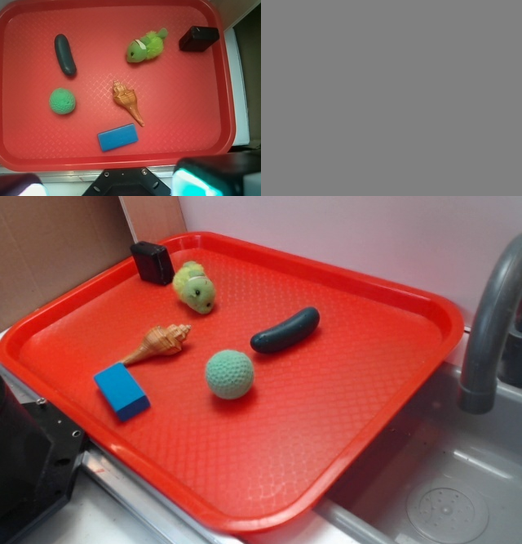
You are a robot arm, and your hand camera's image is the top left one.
Looking at the picture, what's the actual width of the green ball at pixel 62,100?
Answer:
~38 millimetres.
the blue block at pixel 118,137, width
Answer:
~30 millimetres.
Find the distance between the green ball at pixel 62,100 and the camera.
Answer:
~254 millimetres.
How long do you think the blue block at pixel 118,137 is?
Answer:
~62 millimetres.
What's the distance to the red tray at pixel 1,100 from the camera position?
Answer:
~284 millimetres.
